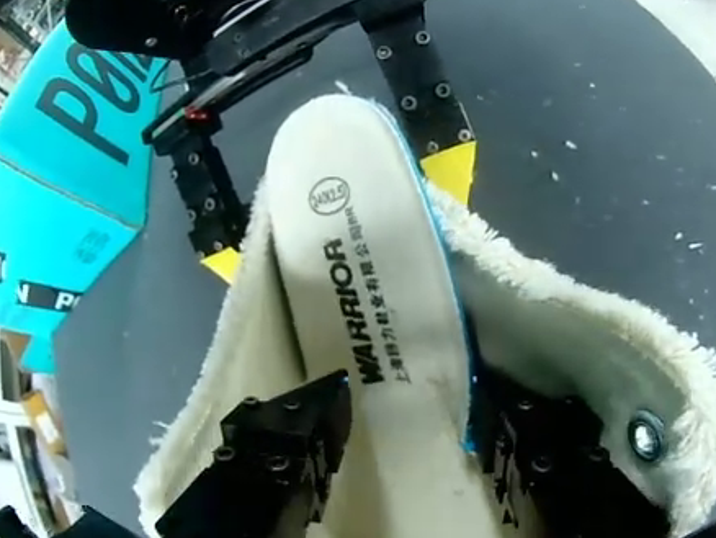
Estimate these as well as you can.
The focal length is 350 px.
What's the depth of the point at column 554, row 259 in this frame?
122 mm
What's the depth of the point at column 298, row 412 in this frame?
91 mm
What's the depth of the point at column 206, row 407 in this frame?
81 mm
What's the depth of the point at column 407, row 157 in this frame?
105 mm
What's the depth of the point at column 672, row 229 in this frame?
102 mm
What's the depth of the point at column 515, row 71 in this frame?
149 mm
